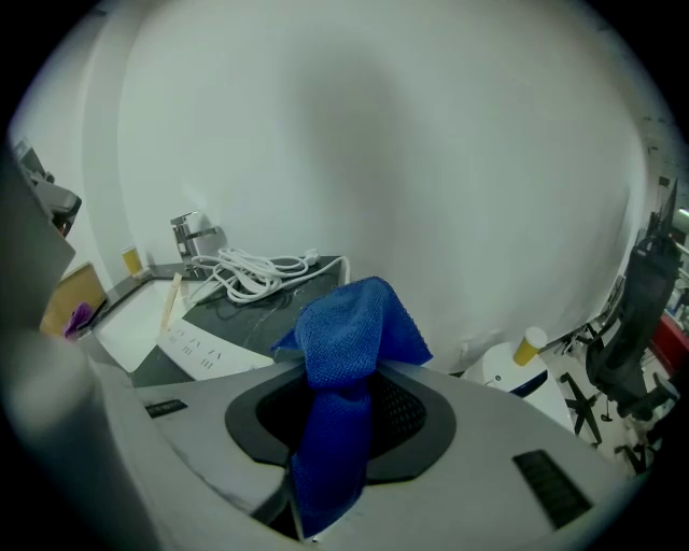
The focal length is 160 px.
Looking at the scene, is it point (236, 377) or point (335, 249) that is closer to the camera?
point (236, 377)

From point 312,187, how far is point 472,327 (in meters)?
0.885

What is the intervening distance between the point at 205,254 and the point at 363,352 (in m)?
0.708

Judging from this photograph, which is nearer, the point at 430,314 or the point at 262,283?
the point at 262,283

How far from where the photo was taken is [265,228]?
471 mm

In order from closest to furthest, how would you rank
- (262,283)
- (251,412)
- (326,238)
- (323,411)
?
(251,412), (323,411), (262,283), (326,238)

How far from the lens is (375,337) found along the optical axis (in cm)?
8.8

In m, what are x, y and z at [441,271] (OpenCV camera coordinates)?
(0.343, -0.007, 0.528)

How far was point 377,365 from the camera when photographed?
0.084m

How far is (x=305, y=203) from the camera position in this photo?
1.438 feet

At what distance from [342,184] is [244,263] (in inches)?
12.57

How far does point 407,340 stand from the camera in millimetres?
101

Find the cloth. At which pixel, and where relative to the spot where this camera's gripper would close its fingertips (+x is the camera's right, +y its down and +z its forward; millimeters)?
(350, 334), offset (10, -20, -21)

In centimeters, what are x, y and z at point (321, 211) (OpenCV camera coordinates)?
(-6.7, -17.7, 44.6)

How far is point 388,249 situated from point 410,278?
0.447 feet

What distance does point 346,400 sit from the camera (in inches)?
2.92

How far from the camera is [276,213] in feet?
1.481

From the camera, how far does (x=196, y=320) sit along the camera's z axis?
0.252 m
